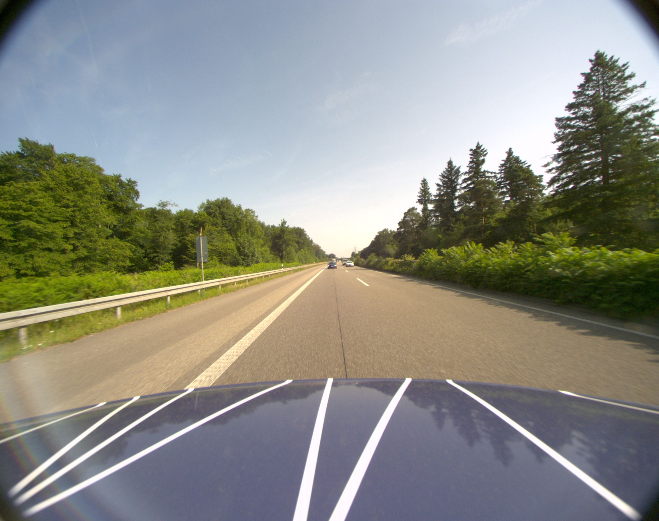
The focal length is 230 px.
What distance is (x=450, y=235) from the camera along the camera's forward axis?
188 ft

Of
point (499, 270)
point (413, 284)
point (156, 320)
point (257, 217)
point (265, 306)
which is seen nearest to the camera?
point (156, 320)

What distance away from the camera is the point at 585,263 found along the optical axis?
6641 millimetres

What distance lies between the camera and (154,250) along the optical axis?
5266 cm

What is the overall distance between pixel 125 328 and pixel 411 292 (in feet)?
35.2

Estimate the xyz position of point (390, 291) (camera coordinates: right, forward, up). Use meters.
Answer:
(3.06, 11.90, -1.44)

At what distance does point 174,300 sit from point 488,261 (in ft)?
45.3

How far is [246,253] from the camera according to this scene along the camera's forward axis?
27469 mm

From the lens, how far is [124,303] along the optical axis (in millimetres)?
6751

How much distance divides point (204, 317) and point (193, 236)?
171ft

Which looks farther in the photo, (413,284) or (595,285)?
(413,284)

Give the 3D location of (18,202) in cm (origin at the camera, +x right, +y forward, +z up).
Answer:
(-2642, 1960, 515)

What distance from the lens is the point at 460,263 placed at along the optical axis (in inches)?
528

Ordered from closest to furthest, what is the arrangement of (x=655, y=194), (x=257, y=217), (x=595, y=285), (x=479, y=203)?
(x=595, y=285)
(x=655, y=194)
(x=479, y=203)
(x=257, y=217)

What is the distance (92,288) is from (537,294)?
13968mm

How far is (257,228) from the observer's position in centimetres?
6690

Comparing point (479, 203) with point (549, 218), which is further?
point (479, 203)

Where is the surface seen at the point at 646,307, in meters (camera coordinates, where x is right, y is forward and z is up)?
(6.66, 4.88, -0.93)

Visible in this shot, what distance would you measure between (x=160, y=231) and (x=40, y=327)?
191 feet

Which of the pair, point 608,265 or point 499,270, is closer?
point 608,265

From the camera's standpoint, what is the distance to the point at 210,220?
5753cm

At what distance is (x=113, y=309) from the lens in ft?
20.8

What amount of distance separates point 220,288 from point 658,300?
15.2m
